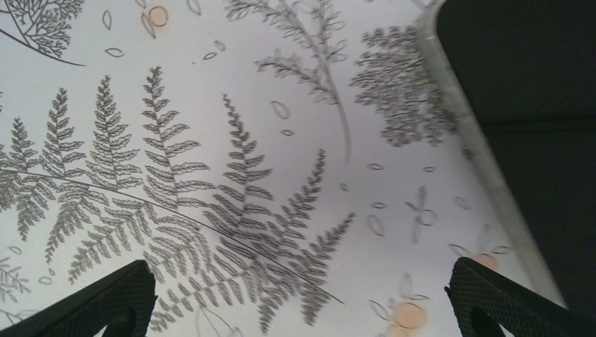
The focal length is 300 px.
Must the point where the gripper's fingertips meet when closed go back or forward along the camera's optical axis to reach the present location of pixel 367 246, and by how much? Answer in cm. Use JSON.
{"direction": "forward", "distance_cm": 2.6}

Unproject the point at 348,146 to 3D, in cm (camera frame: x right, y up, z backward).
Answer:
(1.9, 1.0, -11.9)

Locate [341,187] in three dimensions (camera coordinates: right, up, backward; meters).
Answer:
(0.017, -0.007, -0.120)

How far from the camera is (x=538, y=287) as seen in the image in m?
0.124

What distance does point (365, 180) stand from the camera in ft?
0.393

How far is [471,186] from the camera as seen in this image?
120 mm

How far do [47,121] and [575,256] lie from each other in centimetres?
21.3

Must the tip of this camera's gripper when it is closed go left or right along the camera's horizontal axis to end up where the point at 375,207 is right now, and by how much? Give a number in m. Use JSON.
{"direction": "right", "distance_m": 0.029}

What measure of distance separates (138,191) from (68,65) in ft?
0.180

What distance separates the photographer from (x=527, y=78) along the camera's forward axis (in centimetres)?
10.9

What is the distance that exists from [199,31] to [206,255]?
0.286ft

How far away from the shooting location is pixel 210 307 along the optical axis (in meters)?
0.123

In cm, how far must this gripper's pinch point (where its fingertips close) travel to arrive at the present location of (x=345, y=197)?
3.8

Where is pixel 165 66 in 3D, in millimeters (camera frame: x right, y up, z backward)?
(-51, 40, -115)

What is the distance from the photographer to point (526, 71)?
0.109 m

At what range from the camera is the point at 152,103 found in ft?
0.381

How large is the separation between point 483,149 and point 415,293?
64 mm

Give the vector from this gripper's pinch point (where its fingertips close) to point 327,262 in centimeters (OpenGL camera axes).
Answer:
(1.0, -0.3, -2.7)

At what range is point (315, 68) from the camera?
11.6 cm

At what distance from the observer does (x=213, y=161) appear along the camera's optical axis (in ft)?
0.388

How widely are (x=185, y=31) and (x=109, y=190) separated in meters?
0.069

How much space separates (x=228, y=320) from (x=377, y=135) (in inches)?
3.79
